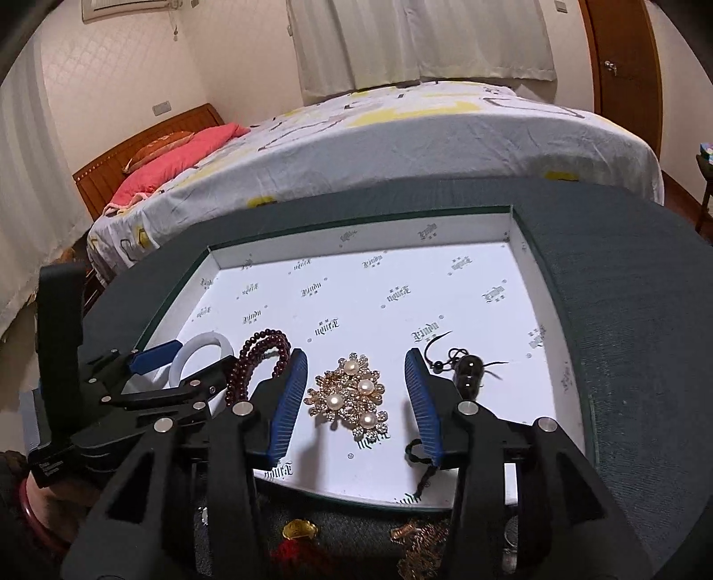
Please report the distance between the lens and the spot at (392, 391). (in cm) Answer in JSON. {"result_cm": 15}
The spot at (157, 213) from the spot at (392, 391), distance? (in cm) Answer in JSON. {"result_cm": 85}
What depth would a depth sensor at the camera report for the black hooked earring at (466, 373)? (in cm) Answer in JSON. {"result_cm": 13}
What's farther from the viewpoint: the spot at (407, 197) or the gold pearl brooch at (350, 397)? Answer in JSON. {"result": "spot at (407, 197)"}
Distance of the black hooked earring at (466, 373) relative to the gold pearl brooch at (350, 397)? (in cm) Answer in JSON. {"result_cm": 7}
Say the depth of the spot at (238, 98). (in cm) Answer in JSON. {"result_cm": 163}
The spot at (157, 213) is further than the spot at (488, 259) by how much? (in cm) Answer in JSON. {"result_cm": 44}
